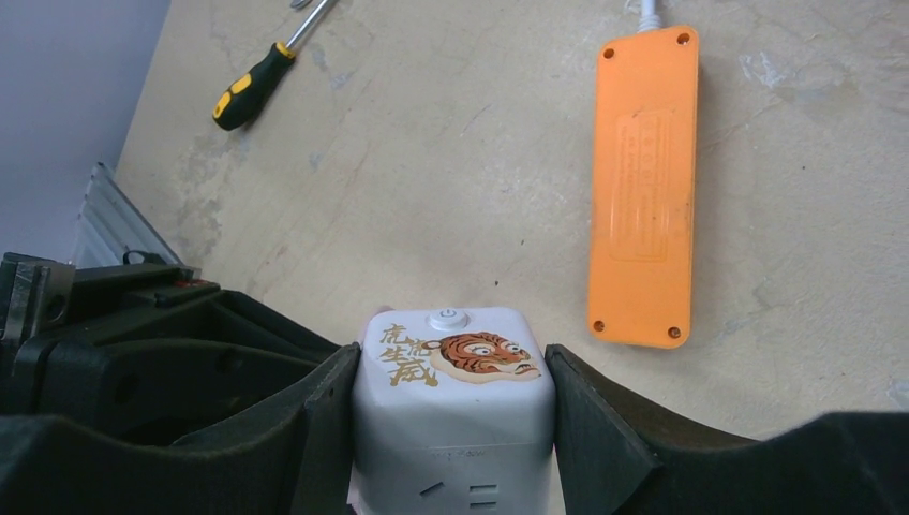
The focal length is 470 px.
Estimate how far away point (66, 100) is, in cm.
54.3
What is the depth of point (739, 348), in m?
0.235
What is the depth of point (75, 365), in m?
0.101
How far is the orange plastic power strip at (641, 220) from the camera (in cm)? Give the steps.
True span ≈ 15.8 cm
Opposite edges: (638, 345), (647, 33)
Span in pixels = √((647 − 638)² + (345 − 33)²) = 312 px
Depth = focal length × true span ÷ span in pixels = 470 × 15.8 ÷ 312 = 23.8 cm
